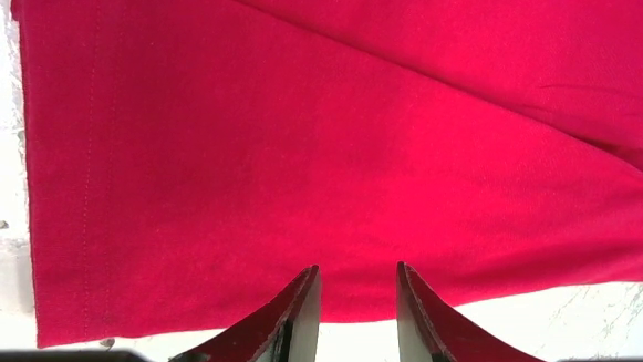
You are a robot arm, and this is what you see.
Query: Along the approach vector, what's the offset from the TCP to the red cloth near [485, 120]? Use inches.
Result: 3.7 inches
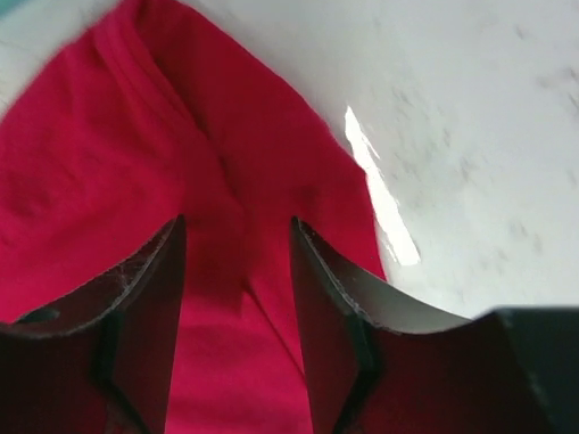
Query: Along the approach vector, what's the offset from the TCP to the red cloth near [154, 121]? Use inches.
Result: 0.9 inches
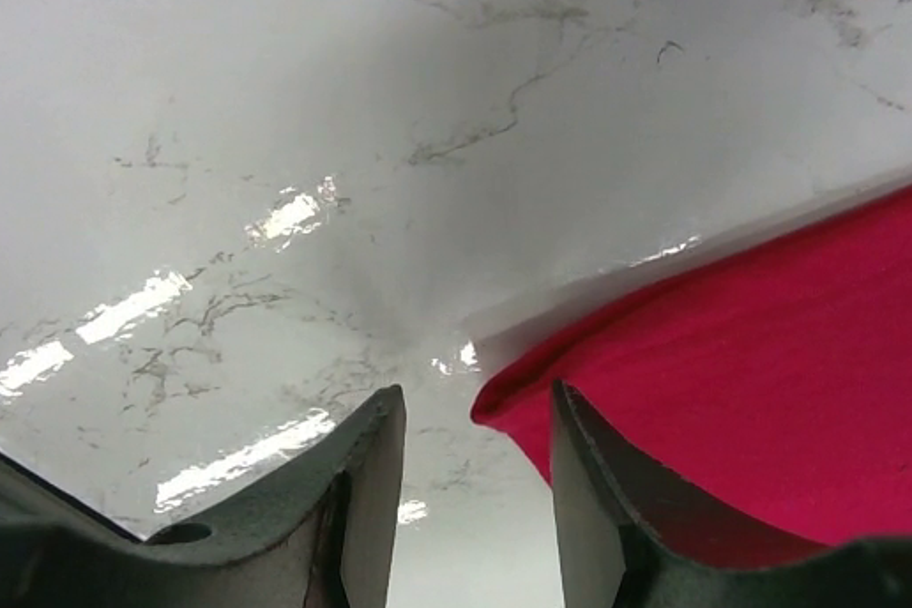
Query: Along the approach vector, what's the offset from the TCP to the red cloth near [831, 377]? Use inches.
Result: 0.6 inches
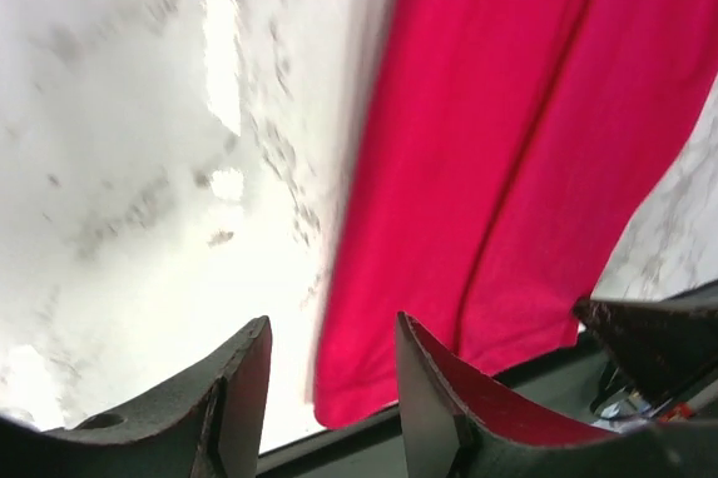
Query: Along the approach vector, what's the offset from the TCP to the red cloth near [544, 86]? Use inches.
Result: 4.8 inches
